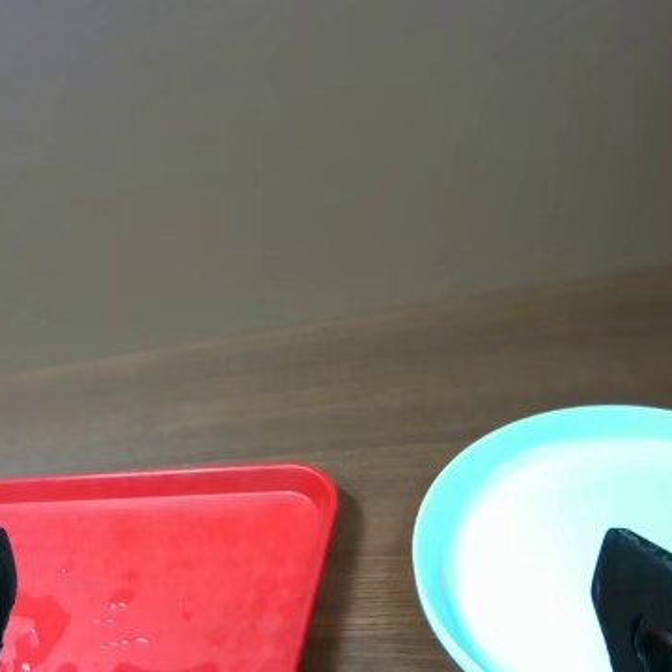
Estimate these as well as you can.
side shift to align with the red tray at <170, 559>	left: 8 cm
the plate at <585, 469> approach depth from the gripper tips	20 cm
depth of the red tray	37 cm
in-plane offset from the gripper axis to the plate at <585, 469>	right: 15 cm; down: 14 cm
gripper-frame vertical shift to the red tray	down: 21 cm
